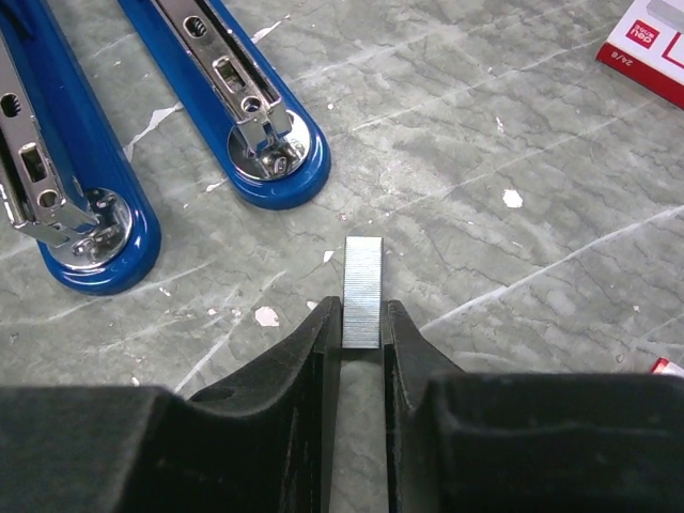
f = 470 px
Q: Out of pixel (138,329) and pixel (315,313), which one is the farther away?
A: Pixel (138,329).
Q: Range to the staples at (362,276)?
A: 15.6 centimetres.
Q: Measured from the camera, is pixel (344,162) farther than the open stapler at (235,97)?
A: Yes.
Q: What's the range from the camera to pixel (94,79)?
A: 18.7 centimetres.
Q: From this vantage point, how far off is pixel (128,121)?
A: 18.1 centimetres.
Q: What depth would a depth sensor at the camera report for pixel (175,145)?
A: 17.6 centimetres.
Q: how far is it the staples at (362,276) to the open stapler at (235,97)
A: 6.9 centimetres.
Q: Please determine how far apart pixel (315,313) and pixel (128,121) are.
A: 11.0 centimetres.
